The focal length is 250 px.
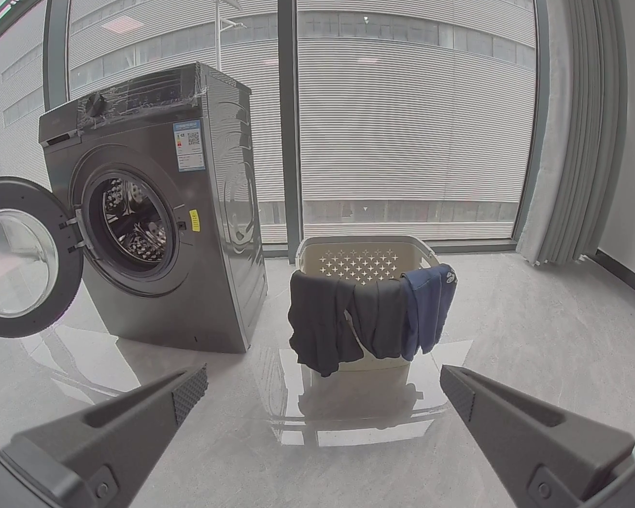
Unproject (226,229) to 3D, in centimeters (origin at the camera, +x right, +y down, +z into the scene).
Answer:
(-23.6, -6.3, 62.8)

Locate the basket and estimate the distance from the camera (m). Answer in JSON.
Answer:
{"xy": [360, 259], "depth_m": 0.824}

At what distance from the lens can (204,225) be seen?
22.71 inches

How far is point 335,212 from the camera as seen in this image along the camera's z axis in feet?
4.585

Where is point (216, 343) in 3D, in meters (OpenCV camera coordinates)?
(-0.329, 0.295, 0.768)

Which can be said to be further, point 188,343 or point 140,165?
point 188,343

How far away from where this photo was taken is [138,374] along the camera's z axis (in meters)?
0.689

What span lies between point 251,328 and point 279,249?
0.643 meters

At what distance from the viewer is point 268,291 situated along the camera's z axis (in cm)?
113.6

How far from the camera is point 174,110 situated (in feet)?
1.460

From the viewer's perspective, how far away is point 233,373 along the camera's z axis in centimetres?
73.6

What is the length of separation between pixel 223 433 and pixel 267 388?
18.1 centimetres

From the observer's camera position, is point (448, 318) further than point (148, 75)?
Yes

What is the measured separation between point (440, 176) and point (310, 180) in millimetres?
738

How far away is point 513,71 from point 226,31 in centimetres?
158.9

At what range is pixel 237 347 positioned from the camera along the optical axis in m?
0.775

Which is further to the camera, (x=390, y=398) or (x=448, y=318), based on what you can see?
(x=448, y=318)

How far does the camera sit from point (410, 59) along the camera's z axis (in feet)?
3.338
